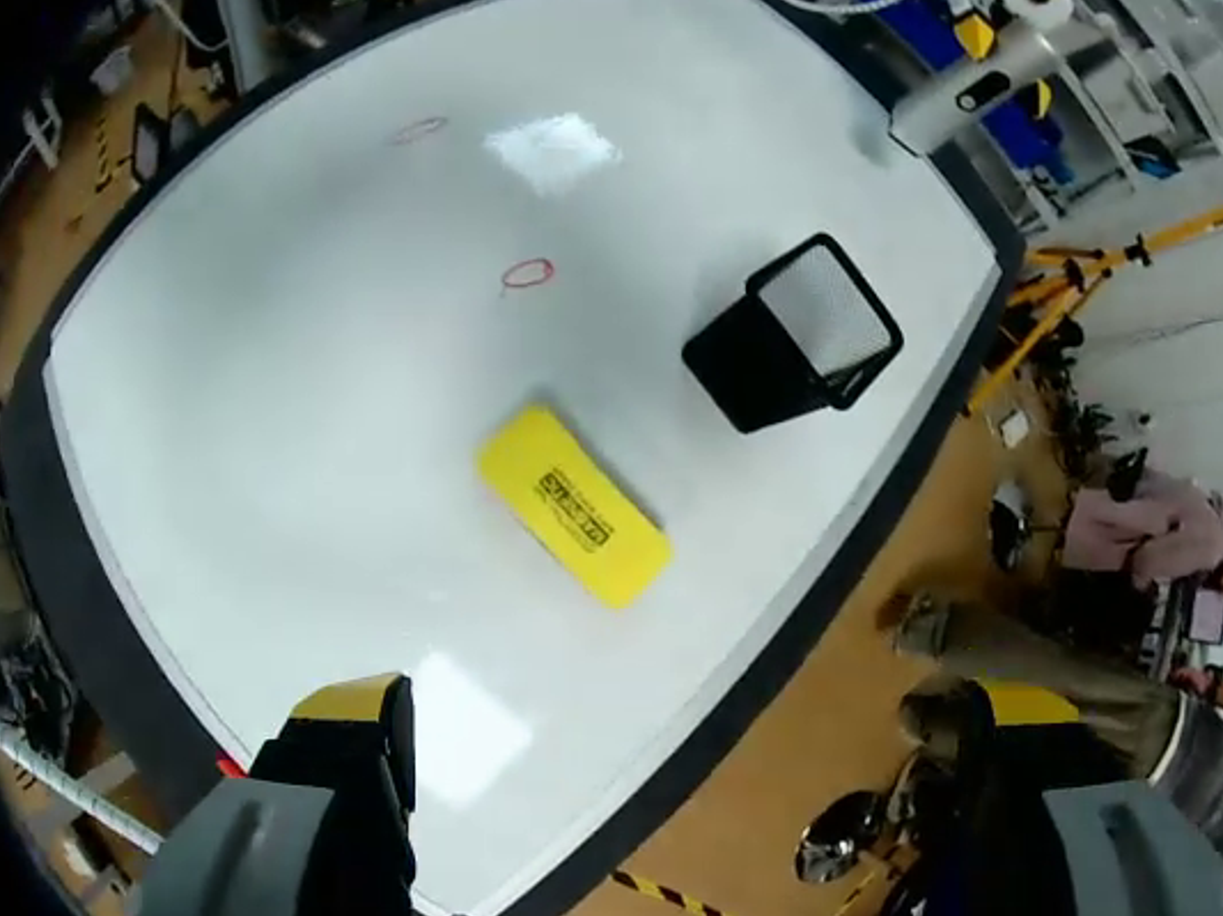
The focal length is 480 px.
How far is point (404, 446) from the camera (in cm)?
23.5
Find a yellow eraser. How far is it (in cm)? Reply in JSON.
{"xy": [533, 464], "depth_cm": 23.8}
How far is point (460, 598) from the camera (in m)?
0.24
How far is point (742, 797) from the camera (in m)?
1.11
